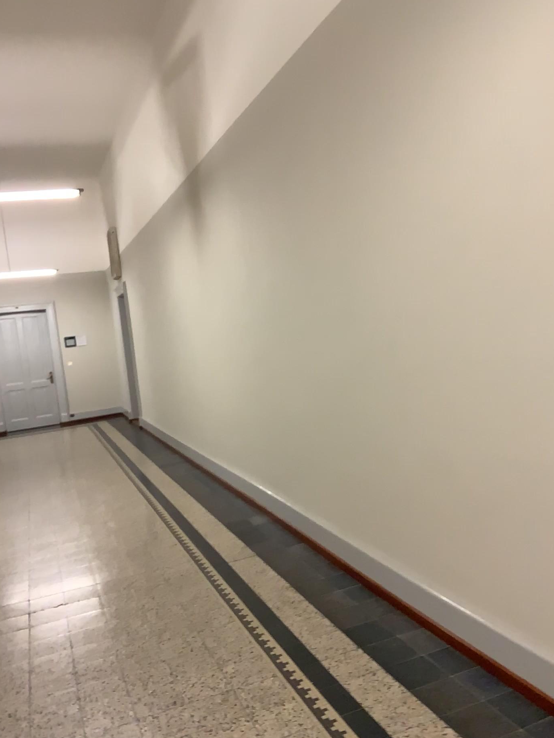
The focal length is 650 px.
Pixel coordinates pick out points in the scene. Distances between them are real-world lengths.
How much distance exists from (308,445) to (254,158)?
2.02 meters

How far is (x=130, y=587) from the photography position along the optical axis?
3876mm

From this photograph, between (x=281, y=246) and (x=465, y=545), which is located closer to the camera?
(x=465, y=545)

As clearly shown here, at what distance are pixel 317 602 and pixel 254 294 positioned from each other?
91.7 inches

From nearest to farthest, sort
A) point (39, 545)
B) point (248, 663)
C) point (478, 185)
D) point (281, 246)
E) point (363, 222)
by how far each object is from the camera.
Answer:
1. point (478, 185)
2. point (248, 663)
3. point (363, 222)
4. point (281, 246)
5. point (39, 545)

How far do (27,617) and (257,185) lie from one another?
121 inches

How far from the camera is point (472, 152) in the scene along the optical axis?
7.82 feet

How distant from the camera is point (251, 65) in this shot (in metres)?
4.30

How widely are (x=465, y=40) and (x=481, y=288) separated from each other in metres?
0.90

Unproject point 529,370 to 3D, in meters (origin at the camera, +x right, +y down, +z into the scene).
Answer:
(0.87, 0.00, 2.24)

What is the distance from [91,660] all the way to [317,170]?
276cm

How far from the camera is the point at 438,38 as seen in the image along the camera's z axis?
2.49 meters

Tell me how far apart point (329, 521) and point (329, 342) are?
1.13 metres

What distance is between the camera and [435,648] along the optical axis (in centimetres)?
281

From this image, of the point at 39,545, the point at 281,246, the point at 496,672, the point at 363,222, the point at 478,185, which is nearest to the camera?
the point at 478,185

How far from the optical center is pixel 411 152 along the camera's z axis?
274 cm

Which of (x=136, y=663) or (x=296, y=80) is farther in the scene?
(x=296, y=80)

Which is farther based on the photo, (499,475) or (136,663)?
(136,663)

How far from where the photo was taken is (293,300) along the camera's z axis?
13.6 ft

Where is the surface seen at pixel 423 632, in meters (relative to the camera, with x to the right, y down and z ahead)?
(0.67, 1.20, 2.96)

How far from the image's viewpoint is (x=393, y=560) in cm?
331

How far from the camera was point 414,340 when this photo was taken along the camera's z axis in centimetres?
289

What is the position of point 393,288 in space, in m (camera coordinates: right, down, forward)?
(0.54, -0.37, 3.00)
